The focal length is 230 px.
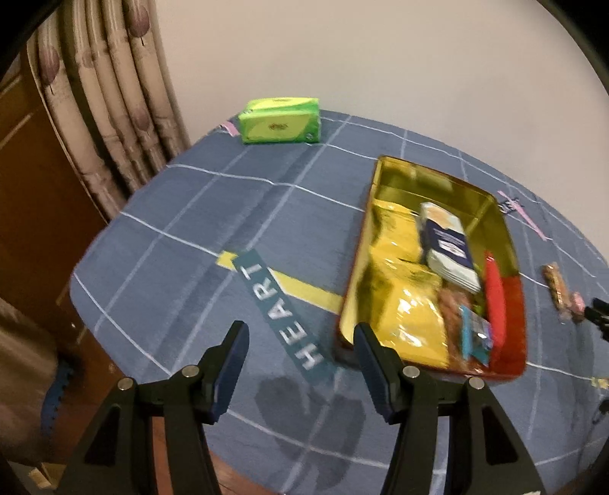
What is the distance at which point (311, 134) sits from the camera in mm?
347

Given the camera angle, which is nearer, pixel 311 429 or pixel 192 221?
pixel 311 429

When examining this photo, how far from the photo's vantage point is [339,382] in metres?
0.166

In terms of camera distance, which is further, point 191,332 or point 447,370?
point 191,332

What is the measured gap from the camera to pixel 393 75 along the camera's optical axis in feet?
1.087

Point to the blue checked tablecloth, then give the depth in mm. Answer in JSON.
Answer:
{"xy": [190, 229], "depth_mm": 259}

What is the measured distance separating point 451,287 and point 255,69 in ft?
2.016

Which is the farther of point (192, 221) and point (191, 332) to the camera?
point (192, 221)

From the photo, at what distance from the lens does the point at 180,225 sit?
10.39 inches

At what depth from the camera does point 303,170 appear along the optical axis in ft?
1.027

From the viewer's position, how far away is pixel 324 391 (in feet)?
0.534

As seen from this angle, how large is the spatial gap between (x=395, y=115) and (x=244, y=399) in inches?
21.49

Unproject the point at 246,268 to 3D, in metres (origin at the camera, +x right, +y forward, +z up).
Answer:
(-0.052, 0.224, -0.006)

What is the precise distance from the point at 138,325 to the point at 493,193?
56.2 centimetres

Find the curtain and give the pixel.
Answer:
[110, 95]

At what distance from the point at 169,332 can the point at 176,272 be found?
0.220 ft

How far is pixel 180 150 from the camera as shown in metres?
0.712

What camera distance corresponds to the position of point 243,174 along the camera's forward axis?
31.5cm

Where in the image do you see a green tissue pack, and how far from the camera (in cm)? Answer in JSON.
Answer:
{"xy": [280, 120], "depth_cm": 32.7}

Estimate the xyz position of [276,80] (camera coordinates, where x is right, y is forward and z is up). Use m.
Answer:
(-0.056, 0.439, 0.439)
